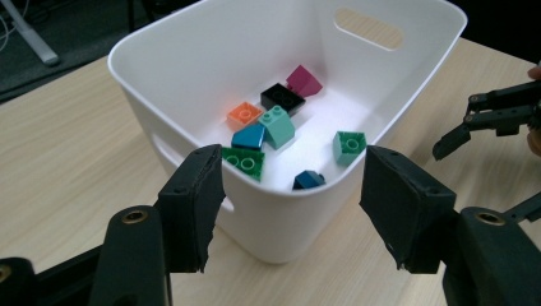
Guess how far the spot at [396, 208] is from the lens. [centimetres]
~8.0 centimeters

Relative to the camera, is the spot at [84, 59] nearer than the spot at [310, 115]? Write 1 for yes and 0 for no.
0

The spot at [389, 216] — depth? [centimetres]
~8.4 centimeters

